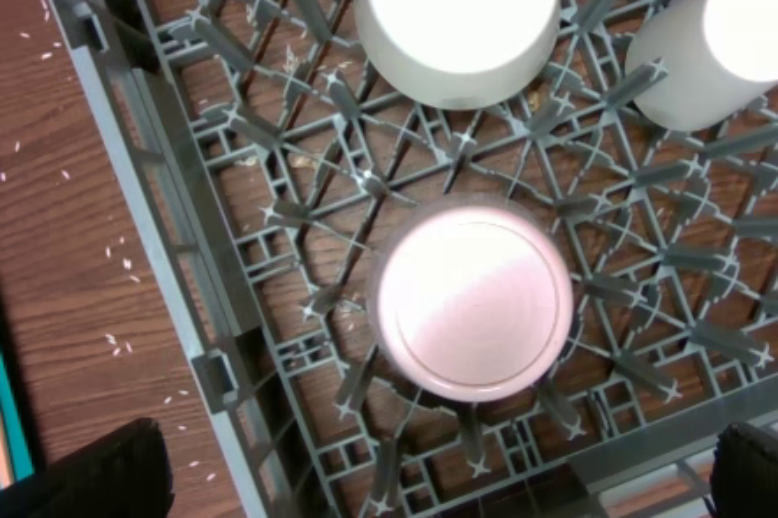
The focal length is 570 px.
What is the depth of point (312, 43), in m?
0.369
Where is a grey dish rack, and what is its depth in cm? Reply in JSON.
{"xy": [217, 333], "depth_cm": 29.9}
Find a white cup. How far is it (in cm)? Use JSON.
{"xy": [726, 41], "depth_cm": 26.1}
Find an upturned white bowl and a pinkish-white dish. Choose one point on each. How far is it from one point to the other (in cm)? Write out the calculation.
Upturned white bowl: at (462, 7), depth ≈ 28.1 cm
Pinkish-white dish: at (477, 302), depth ≈ 28.3 cm
Gap in the image plane ≈ 14.5 cm
Depth gap = 28.3 - 28.1 = 0.2 cm
Total distance = √(gap in the image plane² + depth gap²) = √(14.5² + 0.2²) = 14.5 cm
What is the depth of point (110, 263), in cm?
37.4
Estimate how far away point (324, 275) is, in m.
0.375
